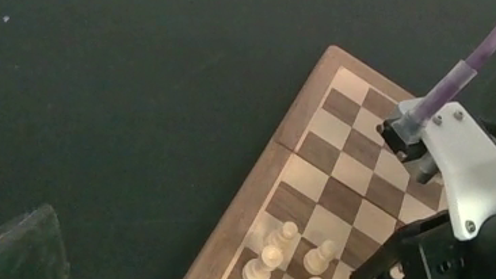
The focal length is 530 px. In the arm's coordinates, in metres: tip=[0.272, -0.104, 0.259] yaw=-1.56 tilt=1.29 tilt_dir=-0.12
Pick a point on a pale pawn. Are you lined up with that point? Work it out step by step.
Pale pawn: at (256, 271)
Spot straight below the gripper: below the picture
Offset right in the picture ≈ 0.063 m
Offset up in the picture ≈ 0.096 m
Picture right, in the arm's axes = (cos(yaw), sin(yaw)) = (cos(-1.56), sin(-1.56)) = (0.011, -1.000)
Picture up, in the arm's axes = (-sin(yaw), cos(yaw)) = (1.000, 0.011)
Move = offset right × picture right + offset up × picture up = 0.063 × (0.011, -1.000) + 0.096 × (1.000, 0.011) = (0.097, -0.062) m
Goal = tip + move = (0.272, -0.104) + (0.097, -0.062) = (0.369, -0.166) m
Distance to move = √(0.097² + (-0.062)²) = 0.115 m
Lined up (within 0.02 m)? 0.115 ≥ 0.02, so no
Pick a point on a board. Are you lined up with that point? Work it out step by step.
Board: at (328, 176)
Spot straight below the gripper: below the picture
Offset right in the picture ≈ 0.117 m
Offset up in the picture ≈ 0.184 m
Picture right, in the arm's axes = (cos(yaw), sin(yaw)) = (cos(-1.56), sin(-1.56)) = (0.011, -1.000)
Picture up, in the arm's axes = (-sin(yaw), cos(yaw)) = (1.000, 0.011)
Move = offset right × picture right + offset up × picture up = 0.117 × (0.011, -1.000) + 0.184 × (1.000, 0.011) = (0.185, -0.115) m
Goal = tip + move = (0.272, -0.104) + (0.185, -0.115) = (0.457, -0.219) m
Distance to move = √(0.185² + (-0.115)²) = 0.218 m
Lined up (within 0.02 m)? 0.218 ≥ 0.02, so no
